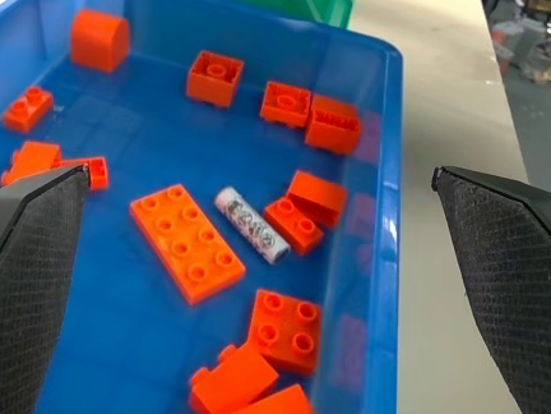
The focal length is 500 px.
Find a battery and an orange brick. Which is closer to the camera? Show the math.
Battery: pixel (230, 202), depth ~ 25.2 cm
Orange brick: pixel (204, 266), depth ~ 22.1 cm
Compare the depths: 22.1 < 25.2
Closer: orange brick
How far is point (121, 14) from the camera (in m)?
0.337
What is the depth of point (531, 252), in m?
0.071
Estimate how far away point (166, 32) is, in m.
0.337
